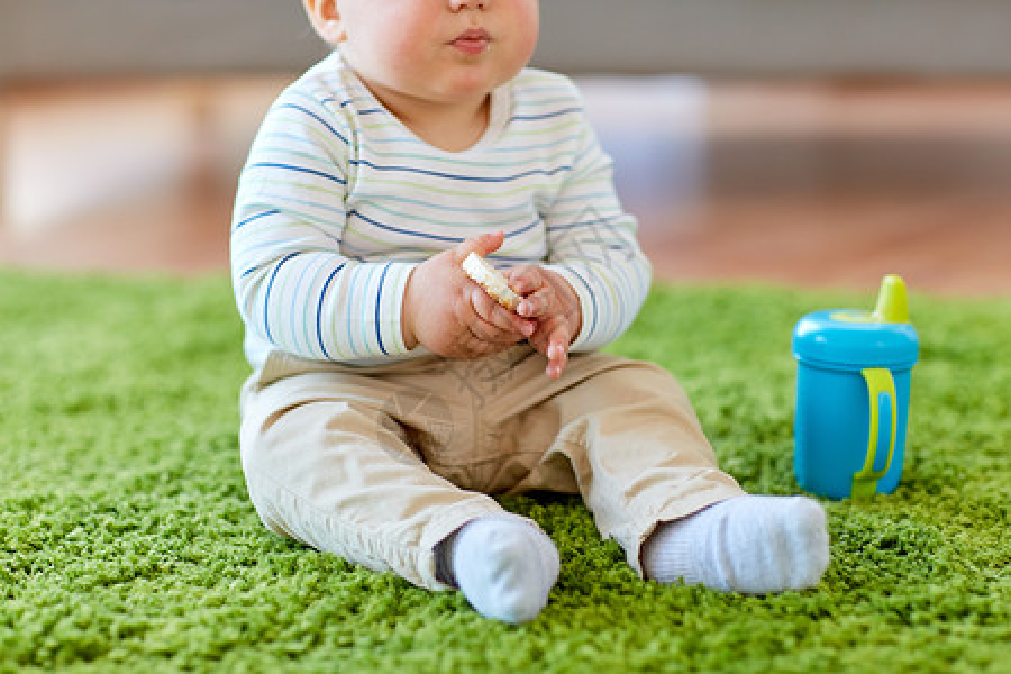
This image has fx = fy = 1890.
The longest measurement of the blue sippy cup @ 854,396 is around 143 mm.
The real width of the blue sippy cup @ 854,396 is roughly 71 mm.
The true width of the striped shirt @ 416,210 is 243 mm.
